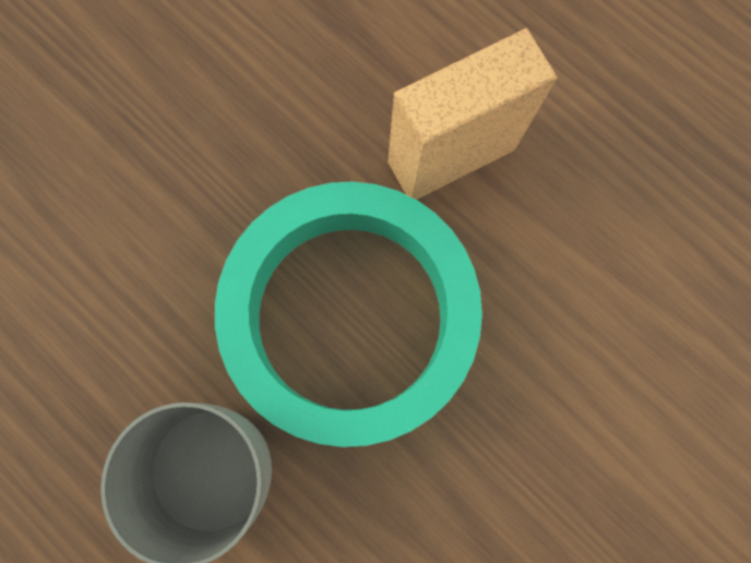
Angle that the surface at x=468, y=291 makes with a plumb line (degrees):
90°
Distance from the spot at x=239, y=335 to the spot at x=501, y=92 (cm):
12.8 centimetres
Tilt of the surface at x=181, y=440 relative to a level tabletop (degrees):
0°
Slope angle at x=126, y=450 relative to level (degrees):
89°
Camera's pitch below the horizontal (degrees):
79°
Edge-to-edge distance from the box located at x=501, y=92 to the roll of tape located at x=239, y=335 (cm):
0.5 centimetres
